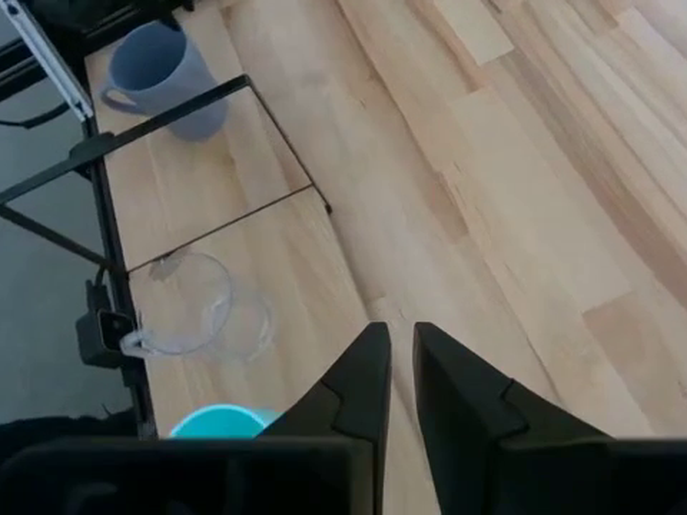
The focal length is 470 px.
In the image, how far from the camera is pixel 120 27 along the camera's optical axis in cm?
65.9

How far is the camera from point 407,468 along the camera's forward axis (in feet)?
1.059

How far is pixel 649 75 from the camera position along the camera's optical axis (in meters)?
0.435

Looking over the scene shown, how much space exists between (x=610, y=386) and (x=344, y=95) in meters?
0.381

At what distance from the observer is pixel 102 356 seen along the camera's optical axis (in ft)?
1.375

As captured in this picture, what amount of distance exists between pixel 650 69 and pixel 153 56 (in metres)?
0.509

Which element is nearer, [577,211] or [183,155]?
[577,211]

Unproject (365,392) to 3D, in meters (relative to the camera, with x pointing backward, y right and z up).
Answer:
(-0.071, 0.003, -0.021)

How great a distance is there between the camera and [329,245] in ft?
1.316

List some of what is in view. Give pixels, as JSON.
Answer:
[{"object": "clear cup", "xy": [195, 322]}, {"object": "grey-blue mug", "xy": [161, 72]}]

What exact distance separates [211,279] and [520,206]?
11.27 inches

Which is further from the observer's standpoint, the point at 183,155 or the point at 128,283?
the point at 183,155

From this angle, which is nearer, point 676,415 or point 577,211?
point 676,415

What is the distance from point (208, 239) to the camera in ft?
1.449

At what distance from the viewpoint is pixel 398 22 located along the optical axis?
20.77 inches

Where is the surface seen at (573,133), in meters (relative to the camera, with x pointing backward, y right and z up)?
(-0.431, 0.219, 0.118)

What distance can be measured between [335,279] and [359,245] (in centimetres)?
6.4

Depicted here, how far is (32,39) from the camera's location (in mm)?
600
